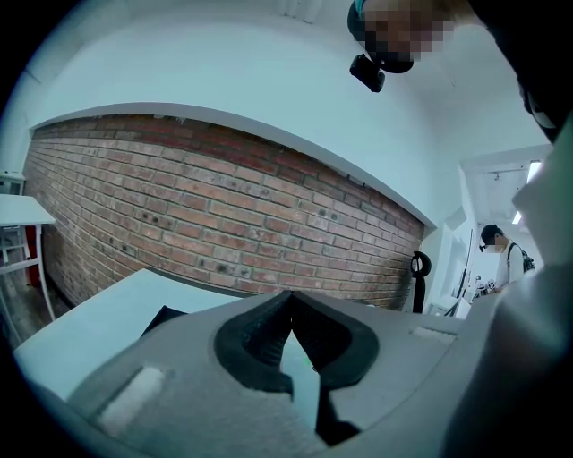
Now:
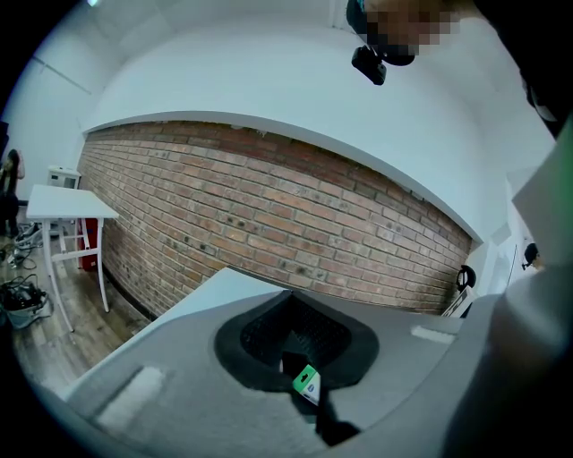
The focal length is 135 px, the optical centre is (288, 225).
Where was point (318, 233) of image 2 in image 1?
[236, 224]
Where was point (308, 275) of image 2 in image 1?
[231, 273]
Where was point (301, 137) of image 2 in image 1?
[214, 120]
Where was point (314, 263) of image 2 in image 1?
[235, 259]
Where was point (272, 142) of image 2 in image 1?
[189, 128]
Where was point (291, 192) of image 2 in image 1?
[204, 181]
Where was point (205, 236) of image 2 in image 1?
[125, 236]
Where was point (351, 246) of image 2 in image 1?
[277, 237]
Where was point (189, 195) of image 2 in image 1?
[111, 193]
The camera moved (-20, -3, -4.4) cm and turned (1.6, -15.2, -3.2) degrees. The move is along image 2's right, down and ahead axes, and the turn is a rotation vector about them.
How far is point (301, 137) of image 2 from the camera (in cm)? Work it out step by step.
Match in image 1: (214, 120)
Lens distortion: too large to triangulate
Depth ≈ 52.3 cm
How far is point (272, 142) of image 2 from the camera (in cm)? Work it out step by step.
Match in image 1: (189, 128)
Lens distortion: too large to triangulate
Depth ≈ 59.1 cm
